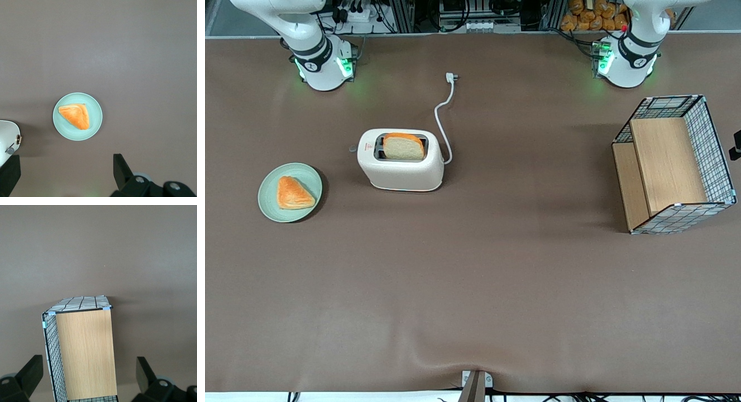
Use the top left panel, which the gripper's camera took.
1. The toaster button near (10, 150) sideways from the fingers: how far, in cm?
22.1 centimetres left, approximately.
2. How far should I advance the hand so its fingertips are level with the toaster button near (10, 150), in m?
Still 0.353 metres.
